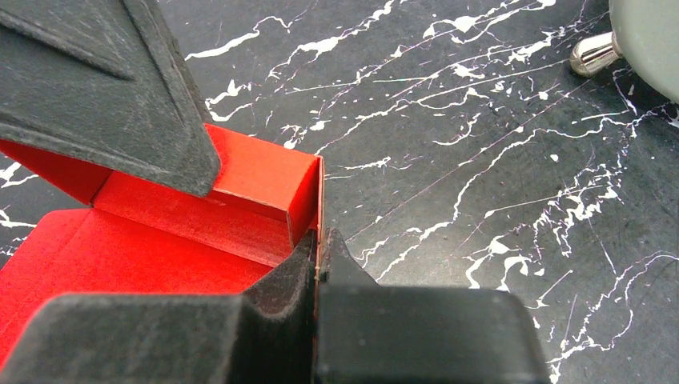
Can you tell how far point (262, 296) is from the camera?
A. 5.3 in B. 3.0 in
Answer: B
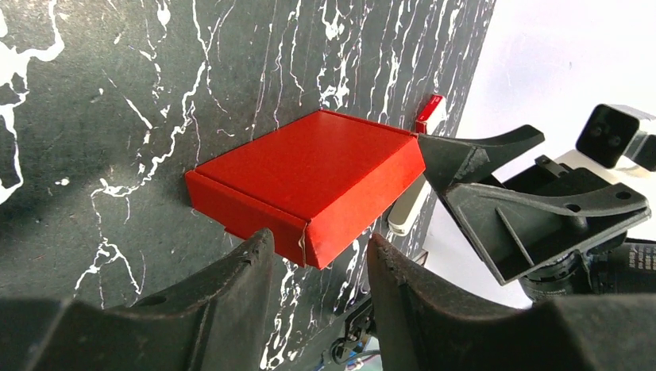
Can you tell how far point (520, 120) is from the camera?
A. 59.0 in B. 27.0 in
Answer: B
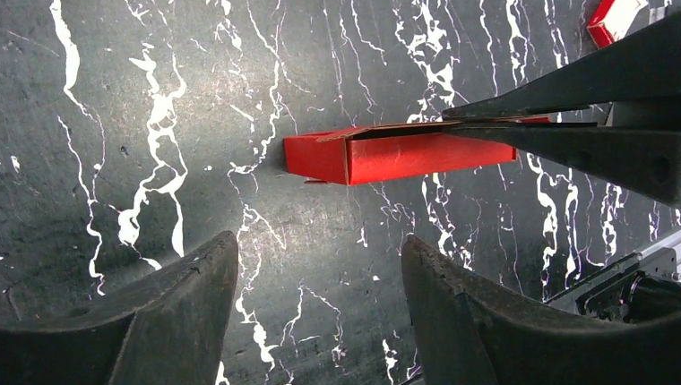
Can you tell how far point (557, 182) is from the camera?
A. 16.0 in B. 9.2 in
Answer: A
